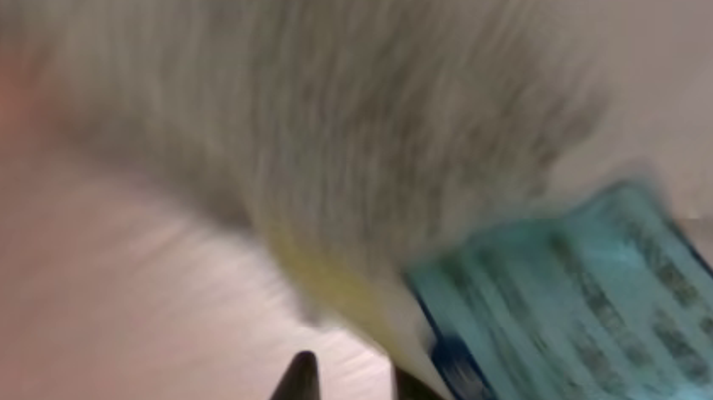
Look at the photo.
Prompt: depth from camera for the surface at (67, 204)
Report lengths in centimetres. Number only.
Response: 9.2

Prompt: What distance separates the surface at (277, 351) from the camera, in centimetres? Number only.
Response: 10.9

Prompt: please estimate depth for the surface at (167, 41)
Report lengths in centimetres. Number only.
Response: 7.8

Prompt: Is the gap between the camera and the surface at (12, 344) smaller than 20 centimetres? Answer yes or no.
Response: yes

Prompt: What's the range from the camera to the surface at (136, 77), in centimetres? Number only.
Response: 8.1

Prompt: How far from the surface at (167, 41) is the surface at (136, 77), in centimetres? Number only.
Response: 0.8

